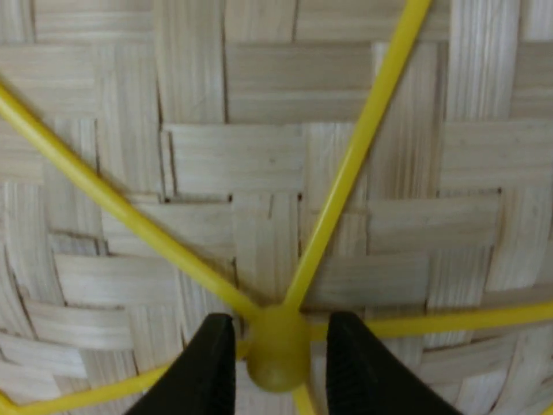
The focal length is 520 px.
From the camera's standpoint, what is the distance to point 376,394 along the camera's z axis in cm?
8.1

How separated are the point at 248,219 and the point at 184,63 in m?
0.04

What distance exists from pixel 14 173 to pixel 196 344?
58 millimetres

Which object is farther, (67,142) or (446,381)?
(446,381)

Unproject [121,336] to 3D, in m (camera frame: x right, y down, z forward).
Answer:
(-0.039, 0.033, 0.131)

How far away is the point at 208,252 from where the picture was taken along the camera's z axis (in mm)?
120

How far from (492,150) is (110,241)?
0.09 meters

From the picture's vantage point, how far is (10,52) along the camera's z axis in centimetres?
10.8

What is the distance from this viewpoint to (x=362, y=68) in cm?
10.5

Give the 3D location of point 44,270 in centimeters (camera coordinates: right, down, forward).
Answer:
(-5.5, 1.5, 12.3)

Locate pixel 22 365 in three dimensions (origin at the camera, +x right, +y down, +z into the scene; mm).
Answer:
(-71, 44, 144)

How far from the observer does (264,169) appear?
11.3 centimetres

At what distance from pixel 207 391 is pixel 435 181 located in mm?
67

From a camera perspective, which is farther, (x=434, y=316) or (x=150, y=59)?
(x=434, y=316)

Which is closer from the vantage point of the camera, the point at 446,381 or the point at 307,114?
the point at 307,114

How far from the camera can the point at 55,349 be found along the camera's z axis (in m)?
0.14

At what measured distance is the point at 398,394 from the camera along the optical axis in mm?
81

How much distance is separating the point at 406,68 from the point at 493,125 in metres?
0.02

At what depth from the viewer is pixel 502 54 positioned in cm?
10.6

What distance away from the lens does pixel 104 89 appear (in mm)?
107
